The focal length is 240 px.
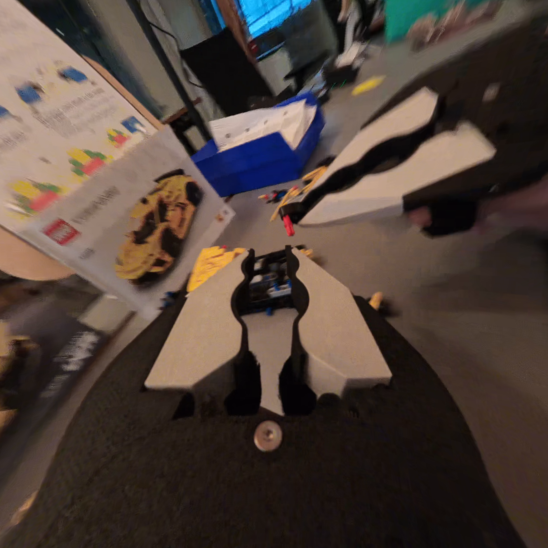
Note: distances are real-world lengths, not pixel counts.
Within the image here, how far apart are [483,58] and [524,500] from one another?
0.754 ft

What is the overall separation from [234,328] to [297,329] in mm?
21

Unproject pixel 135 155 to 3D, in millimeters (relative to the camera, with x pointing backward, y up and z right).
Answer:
(-357, 180, -209)

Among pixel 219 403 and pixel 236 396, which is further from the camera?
pixel 236 396

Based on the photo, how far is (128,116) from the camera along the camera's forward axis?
0.411 metres

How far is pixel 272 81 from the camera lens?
4330mm

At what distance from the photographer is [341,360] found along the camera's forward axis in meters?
0.070

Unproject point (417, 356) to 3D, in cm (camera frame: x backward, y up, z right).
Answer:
(-7.1, -2.5, 4.4)

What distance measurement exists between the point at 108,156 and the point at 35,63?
154 mm

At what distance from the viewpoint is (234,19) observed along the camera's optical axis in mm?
3213

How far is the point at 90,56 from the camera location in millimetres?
3326

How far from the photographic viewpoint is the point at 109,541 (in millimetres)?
38

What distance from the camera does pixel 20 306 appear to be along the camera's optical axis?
31.0 centimetres

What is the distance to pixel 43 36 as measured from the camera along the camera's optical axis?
362 millimetres

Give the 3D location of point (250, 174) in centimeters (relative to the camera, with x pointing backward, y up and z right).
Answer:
(-51.6, 21.8, -5.2)

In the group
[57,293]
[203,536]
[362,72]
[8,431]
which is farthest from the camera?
[57,293]

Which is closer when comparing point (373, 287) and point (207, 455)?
point (207, 455)

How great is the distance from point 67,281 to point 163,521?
115.99 inches

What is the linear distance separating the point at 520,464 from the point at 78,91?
64.3cm

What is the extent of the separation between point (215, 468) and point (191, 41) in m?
6.031

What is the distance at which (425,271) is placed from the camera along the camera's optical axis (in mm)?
231

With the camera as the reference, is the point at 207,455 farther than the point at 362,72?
No

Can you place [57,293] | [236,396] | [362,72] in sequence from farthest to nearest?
[57,293]
[362,72]
[236,396]
